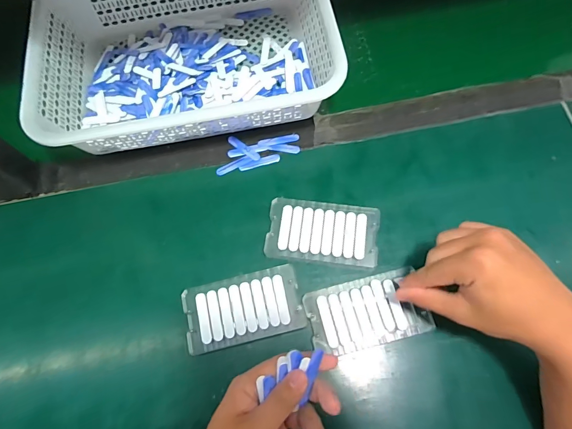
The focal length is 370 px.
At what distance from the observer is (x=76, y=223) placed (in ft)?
1.43

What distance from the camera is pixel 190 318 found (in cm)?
38.3

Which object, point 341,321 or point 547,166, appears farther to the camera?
point 547,166

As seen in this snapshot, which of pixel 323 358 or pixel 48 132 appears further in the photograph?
pixel 48 132

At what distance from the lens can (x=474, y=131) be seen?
453mm

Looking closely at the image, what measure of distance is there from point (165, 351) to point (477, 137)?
0.44 m

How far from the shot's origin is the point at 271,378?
308 mm

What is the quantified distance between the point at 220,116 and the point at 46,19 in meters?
0.26

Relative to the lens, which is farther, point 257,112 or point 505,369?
point 257,112

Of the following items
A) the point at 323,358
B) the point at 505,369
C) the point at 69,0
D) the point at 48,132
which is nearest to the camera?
the point at 323,358

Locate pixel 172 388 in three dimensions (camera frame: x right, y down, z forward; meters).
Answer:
(-0.111, 0.171, 0.361)

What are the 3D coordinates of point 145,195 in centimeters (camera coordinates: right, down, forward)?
(-16.9, -2.3, 44.4)

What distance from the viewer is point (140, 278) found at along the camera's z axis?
40.8 centimetres

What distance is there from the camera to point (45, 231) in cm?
43.6

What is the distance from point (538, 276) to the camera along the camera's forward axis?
0.923 ft

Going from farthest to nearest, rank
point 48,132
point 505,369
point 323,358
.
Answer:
point 48,132, point 505,369, point 323,358

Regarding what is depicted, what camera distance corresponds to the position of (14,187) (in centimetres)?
42.0

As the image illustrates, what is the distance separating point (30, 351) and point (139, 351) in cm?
11.6

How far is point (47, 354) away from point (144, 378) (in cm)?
10.9

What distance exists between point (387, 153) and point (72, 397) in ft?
1.41

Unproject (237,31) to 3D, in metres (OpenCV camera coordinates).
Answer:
(-0.070, -0.265, 0.529)

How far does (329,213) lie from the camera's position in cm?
41.2

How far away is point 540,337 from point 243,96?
39.9 cm
